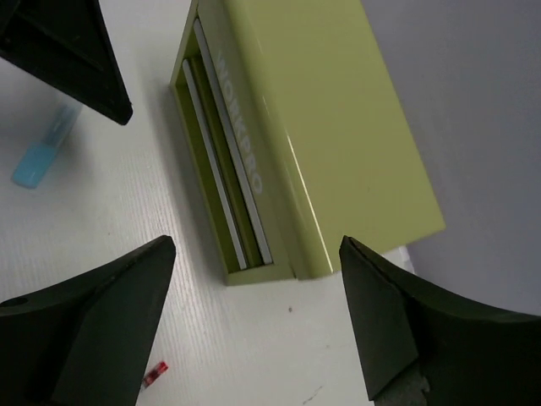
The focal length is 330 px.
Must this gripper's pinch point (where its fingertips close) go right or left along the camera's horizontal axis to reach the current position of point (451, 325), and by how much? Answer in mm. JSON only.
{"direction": "right", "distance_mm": 40}

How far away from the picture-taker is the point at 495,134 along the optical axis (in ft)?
1.324

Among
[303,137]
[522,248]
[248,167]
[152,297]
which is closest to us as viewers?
[152,297]

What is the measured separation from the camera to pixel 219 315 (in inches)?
15.38

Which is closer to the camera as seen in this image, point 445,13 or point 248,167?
point 248,167

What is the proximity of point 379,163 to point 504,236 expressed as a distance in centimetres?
26.9

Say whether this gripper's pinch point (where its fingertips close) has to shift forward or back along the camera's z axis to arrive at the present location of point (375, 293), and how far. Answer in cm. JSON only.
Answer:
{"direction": "back", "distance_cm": 4.5}

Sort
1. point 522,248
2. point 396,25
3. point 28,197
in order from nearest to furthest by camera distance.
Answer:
point 28,197, point 522,248, point 396,25

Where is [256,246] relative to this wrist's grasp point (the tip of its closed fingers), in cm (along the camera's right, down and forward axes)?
(-0.8, 2.3, 19.3)

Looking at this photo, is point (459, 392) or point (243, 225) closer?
point (459, 392)

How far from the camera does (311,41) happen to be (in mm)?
272

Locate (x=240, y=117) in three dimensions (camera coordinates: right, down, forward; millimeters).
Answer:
(-25, -76, 276)

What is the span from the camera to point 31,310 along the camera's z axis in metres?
0.066

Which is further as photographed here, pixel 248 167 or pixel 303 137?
pixel 248 167

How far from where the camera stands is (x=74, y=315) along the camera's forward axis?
76 millimetres

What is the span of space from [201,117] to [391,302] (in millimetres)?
316

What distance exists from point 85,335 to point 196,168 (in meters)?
0.343

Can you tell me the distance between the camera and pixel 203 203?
1.366 feet

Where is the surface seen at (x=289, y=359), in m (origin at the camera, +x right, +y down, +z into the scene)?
(0.023, 0.189, 0.413)

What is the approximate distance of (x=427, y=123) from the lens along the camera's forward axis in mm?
479

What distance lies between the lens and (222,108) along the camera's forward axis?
1.006ft

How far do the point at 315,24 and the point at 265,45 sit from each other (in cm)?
5.8

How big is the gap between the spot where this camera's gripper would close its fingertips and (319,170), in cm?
11.2

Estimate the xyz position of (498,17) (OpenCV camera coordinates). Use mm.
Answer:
(261, -219, 376)

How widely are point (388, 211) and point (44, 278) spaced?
33.4 cm

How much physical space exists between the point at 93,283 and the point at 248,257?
0.252m

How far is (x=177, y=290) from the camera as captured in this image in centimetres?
37.8
